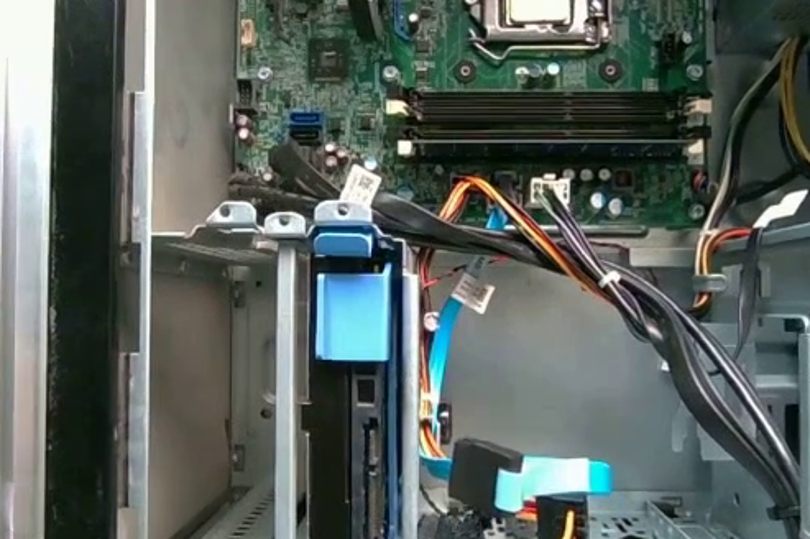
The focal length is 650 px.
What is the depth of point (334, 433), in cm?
19.8
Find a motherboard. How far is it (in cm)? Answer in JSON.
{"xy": [434, 35], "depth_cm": 33.8}
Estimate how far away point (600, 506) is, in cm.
33.8
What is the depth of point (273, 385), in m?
0.35
